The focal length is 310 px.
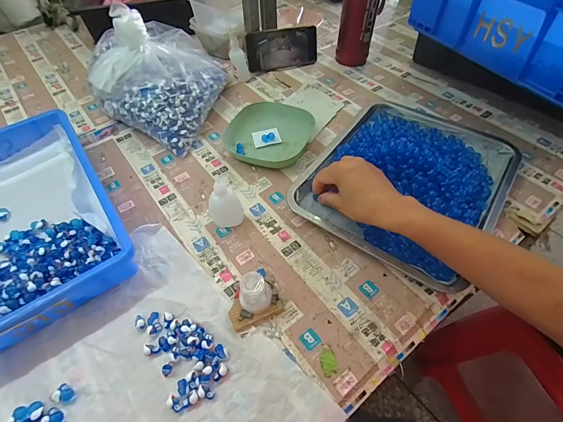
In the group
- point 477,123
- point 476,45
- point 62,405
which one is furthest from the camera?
point 477,123

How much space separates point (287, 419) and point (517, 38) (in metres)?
0.60

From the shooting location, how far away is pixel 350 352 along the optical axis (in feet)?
1.13

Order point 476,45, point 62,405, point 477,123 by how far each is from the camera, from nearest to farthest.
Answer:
point 62,405 < point 476,45 < point 477,123

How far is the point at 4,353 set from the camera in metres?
0.35

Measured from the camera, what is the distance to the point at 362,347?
34.7 centimetres

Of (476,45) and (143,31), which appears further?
(143,31)

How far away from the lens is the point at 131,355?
34.8 cm

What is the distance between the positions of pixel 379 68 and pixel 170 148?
490 mm

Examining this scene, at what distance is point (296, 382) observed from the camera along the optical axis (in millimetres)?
327

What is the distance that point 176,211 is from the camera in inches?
18.65

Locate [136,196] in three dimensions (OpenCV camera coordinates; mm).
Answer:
(-231, -23, 496)

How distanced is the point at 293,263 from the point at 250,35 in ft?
1.62

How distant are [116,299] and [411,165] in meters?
0.45

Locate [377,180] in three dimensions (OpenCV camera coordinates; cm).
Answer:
(11.6, -3.7, 37.6)

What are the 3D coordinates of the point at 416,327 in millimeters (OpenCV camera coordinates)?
(156, 136, 360)

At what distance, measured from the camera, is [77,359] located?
0.35 metres

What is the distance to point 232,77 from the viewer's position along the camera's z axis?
0.68 m

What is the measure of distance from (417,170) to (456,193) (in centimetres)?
6.4

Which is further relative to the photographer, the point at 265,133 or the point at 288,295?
the point at 265,133

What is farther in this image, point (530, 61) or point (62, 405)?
point (530, 61)

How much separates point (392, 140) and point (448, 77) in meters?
0.34

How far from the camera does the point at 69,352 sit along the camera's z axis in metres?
0.35
